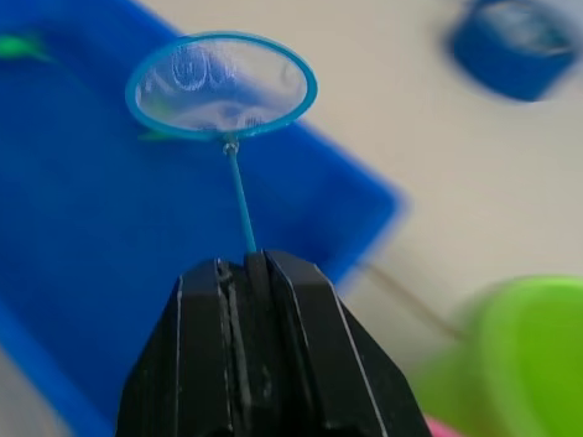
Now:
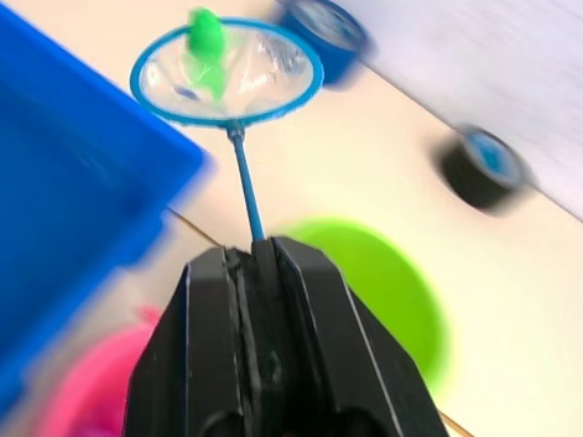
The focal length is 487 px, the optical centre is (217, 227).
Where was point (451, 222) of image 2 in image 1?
out of view
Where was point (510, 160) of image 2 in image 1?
out of view
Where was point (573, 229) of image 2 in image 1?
out of view
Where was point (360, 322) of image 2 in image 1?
on the gripper
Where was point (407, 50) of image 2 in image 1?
out of view
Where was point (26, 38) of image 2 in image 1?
hidden
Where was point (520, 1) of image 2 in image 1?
out of view
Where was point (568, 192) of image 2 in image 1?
out of view
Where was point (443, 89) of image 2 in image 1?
out of view
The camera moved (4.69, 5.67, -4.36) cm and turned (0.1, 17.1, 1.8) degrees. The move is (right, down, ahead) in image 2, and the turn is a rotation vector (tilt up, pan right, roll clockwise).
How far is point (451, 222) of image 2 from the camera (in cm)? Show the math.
Match in image 1: out of view, so can't triangulate
Estimated depth ≈ 47.4 cm
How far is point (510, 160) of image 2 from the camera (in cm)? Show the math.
Match in image 1: out of view, so can't triangulate
Estimated depth ≈ 50.0 cm
